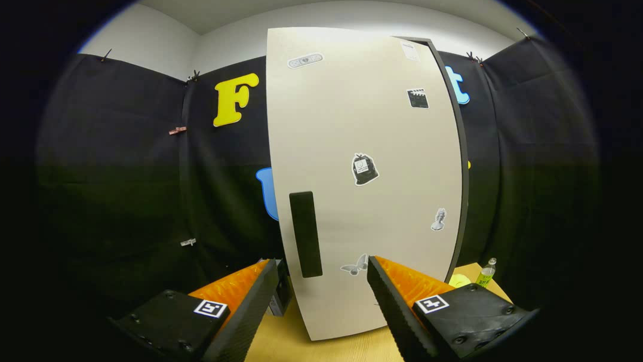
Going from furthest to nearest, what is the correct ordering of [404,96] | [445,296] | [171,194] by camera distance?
1. [171,194]
2. [404,96]
3. [445,296]

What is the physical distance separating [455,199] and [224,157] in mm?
877

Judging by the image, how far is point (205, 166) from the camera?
2.664 ft

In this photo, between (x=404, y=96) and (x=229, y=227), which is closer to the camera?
(x=404, y=96)

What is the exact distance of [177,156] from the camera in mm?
789

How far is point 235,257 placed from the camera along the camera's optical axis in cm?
86.2

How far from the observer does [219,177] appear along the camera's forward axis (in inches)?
32.59

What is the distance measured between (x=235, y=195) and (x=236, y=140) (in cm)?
28.5

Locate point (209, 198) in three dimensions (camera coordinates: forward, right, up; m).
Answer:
(0.841, -0.546, -0.100)

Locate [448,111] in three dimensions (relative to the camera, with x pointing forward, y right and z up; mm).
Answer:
(270, 223, 139)

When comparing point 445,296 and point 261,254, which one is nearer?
point 445,296

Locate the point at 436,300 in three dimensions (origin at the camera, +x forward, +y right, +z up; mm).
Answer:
(65, 56, -66)

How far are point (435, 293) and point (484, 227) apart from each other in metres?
1.144

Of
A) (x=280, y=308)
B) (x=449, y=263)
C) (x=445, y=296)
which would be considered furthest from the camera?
(x=280, y=308)

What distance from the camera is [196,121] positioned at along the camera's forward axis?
0.809 meters

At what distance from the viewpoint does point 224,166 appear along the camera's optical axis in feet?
2.699

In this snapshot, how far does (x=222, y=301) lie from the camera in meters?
0.078

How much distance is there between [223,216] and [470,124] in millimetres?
1337

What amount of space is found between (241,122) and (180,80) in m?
0.557

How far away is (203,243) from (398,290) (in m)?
1.034

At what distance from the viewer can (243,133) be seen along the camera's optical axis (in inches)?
31.30

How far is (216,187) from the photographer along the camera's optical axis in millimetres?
826
